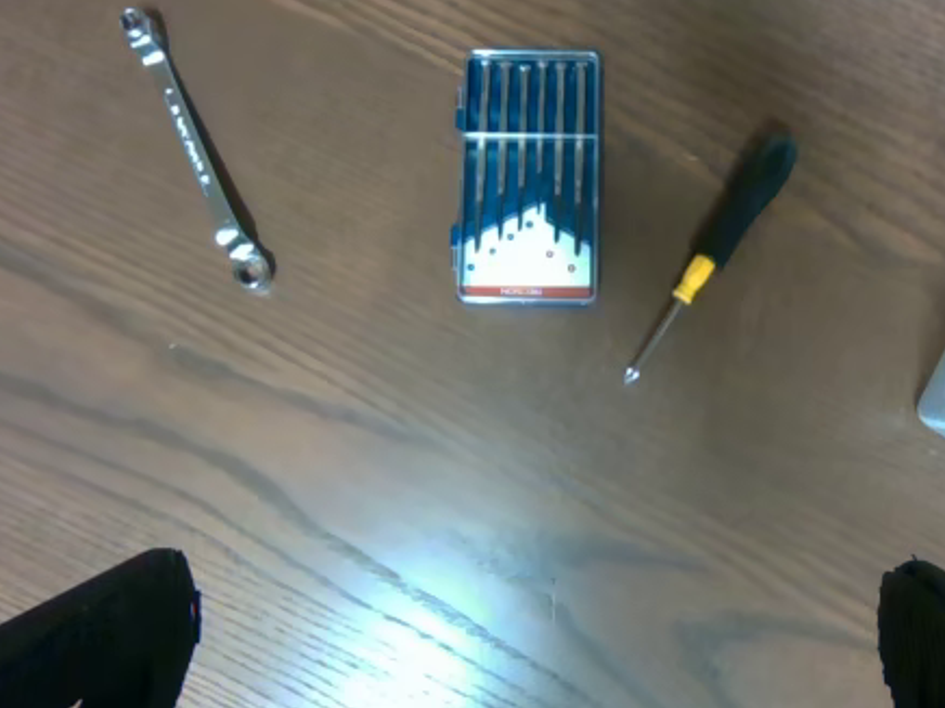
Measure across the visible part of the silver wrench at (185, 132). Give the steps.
Actual size ≈ 17.3 cm
Endpoints: (128, 9), (260, 293)
Apparent size = √((260 − 128)² + (293 − 9)²) = 313 px
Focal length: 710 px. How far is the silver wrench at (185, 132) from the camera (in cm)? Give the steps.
Depth = focal length × actual size / apparent size = 710 × 17.3 / 313 = 39.2 cm
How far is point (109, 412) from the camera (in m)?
0.36
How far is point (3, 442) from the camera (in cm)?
36.0
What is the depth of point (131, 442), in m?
0.36
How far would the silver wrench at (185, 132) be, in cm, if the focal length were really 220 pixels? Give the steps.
Depth = focal length × actual size / apparent size = 220 × 17.3 / 313 = 12.2 cm
